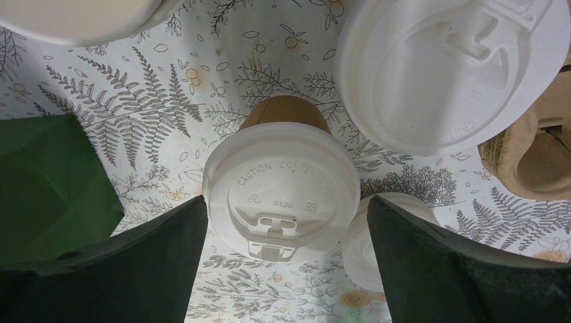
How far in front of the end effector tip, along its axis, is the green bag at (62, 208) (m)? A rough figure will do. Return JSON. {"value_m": 0.03}
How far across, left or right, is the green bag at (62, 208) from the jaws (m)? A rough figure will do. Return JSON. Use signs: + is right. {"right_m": -0.17}
